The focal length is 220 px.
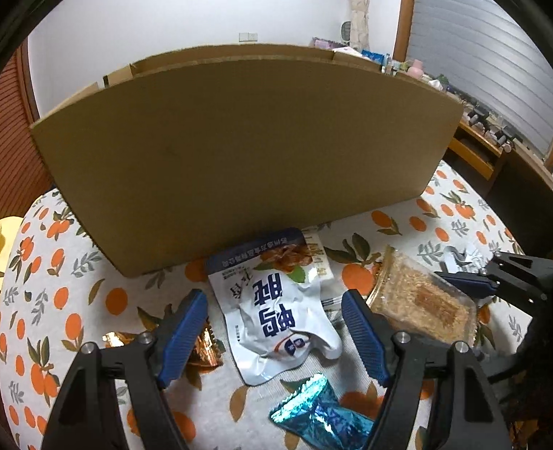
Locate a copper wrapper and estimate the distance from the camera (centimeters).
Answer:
(203,347), 10.3 centimeters

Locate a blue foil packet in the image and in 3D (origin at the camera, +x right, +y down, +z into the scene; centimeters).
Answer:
(321, 416), at (2.2, 9.2, 7.5)

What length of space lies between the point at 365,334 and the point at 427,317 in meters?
0.07

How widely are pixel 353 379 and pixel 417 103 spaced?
17.7 cm

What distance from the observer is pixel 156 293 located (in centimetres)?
12.8

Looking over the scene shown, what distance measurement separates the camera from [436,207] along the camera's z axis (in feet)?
0.69

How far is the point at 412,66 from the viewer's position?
3.513 ft

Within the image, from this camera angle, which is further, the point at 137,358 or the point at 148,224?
the point at 148,224

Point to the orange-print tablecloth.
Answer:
(79, 282)

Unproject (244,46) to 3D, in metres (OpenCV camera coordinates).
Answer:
(-0.043, -0.241, 0.226)

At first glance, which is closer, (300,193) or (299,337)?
(299,337)

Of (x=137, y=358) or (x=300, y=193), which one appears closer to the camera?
(x=137, y=358)

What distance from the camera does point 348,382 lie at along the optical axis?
0.324 ft

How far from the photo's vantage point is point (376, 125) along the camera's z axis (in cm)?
11.3

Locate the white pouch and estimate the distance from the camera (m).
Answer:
[278,312], 0.108 m

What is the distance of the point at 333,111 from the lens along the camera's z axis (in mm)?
97

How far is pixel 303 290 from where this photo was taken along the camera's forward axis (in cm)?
12.2

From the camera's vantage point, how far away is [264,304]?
112 millimetres

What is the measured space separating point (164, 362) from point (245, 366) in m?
0.06

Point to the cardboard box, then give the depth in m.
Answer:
[242, 138], 0.093 m

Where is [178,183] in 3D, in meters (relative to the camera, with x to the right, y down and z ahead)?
(-0.046, -0.020, 0.097)

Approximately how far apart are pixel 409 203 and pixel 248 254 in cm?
18.0
